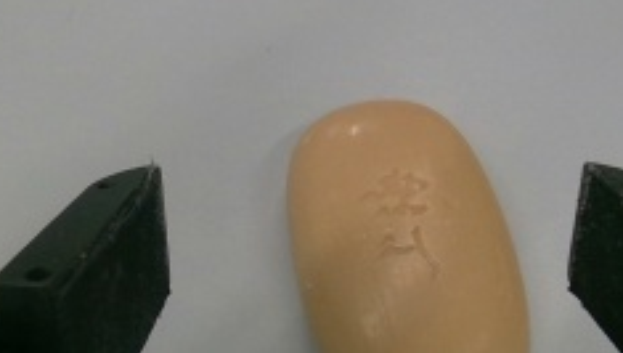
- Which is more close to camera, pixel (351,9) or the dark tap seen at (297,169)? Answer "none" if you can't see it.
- none
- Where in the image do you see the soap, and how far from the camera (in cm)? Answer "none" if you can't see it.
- (404,256), 15 cm
